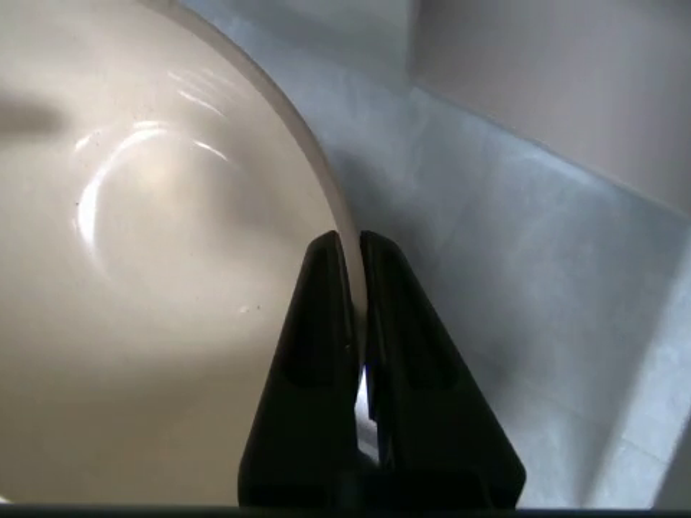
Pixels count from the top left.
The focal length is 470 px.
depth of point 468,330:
63.3 cm.
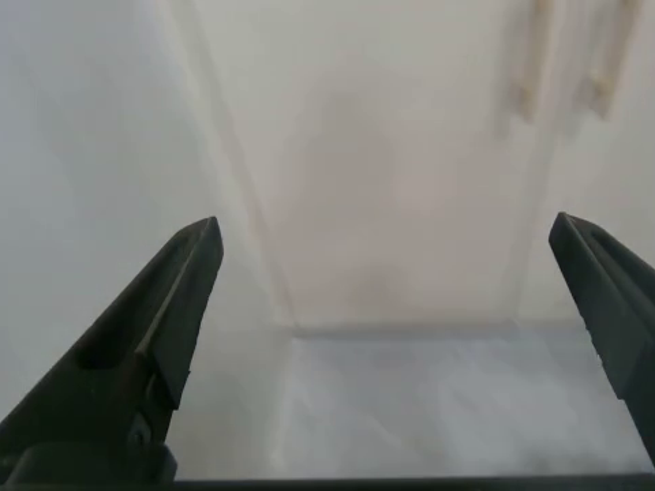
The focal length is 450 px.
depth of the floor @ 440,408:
84.7 cm.
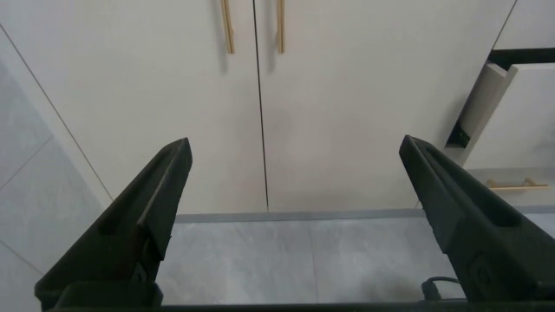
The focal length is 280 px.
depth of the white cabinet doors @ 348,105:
53.6 cm.
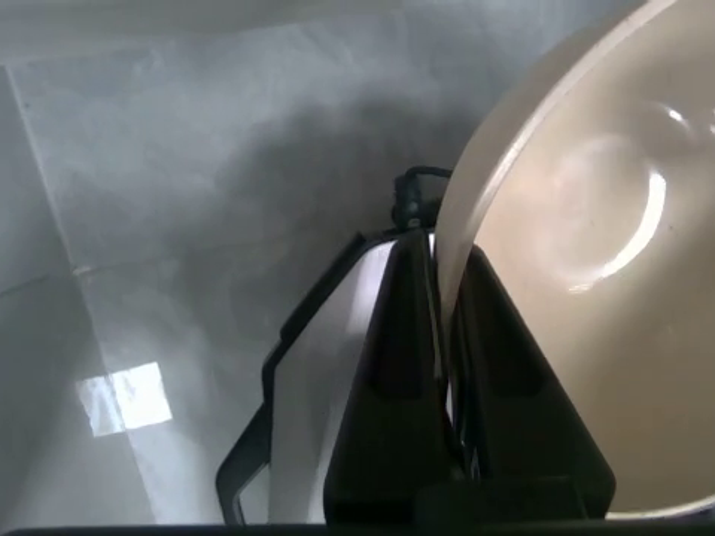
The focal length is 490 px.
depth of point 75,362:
61.7 cm.
